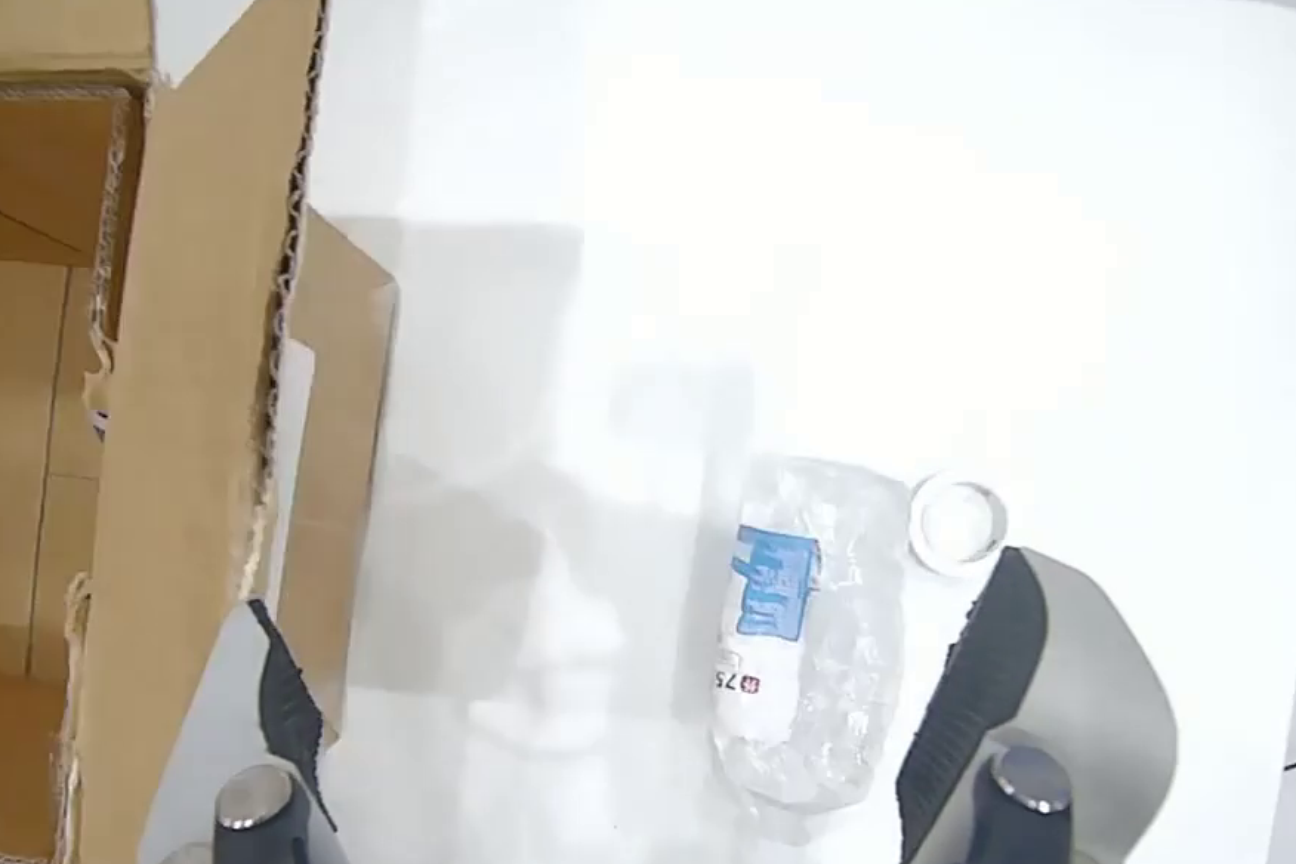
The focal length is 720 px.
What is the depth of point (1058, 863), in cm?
7.0
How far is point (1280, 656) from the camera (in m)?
0.319
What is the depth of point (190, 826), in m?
0.085
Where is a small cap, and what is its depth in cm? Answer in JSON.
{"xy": [959, 521], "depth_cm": 32.8}
